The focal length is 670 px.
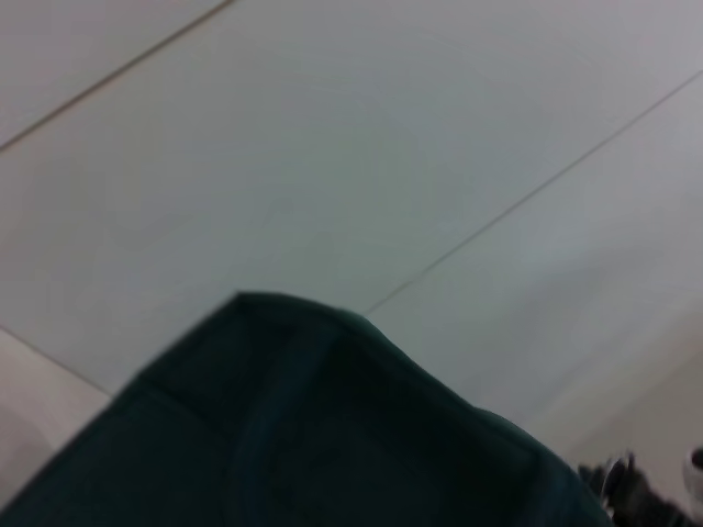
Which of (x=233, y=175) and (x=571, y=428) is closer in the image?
(x=233, y=175)

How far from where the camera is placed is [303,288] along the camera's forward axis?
0.60 meters

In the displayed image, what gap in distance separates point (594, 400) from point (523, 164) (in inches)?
34.41

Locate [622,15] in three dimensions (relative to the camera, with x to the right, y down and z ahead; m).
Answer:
(0.231, -0.209, 0.563)

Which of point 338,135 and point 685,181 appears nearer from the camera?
point 338,135

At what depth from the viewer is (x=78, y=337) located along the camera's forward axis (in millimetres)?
505

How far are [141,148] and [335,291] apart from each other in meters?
0.26

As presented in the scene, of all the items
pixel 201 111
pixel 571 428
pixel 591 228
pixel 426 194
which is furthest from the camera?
pixel 571 428

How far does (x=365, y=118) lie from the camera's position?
1.634 feet

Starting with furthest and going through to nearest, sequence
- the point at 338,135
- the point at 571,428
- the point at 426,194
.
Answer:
the point at 571,428 → the point at 426,194 → the point at 338,135

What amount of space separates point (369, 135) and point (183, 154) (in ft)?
0.48

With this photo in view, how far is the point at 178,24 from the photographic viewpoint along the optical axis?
0.38m

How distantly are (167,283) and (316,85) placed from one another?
0.19 metres

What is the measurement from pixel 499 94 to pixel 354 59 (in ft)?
0.52

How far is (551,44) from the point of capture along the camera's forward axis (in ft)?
1.79

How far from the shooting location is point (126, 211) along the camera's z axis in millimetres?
447

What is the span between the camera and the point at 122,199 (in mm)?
439

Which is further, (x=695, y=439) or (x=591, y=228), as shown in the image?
(x=695, y=439)

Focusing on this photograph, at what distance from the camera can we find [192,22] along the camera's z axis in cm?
38.0

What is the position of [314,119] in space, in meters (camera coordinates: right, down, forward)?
(-0.021, -0.105, 0.474)

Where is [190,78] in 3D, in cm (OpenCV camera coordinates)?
(-9.2, -11.3, 40.3)

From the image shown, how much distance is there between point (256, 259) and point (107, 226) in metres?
0.13

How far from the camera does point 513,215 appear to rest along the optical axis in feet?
2.30
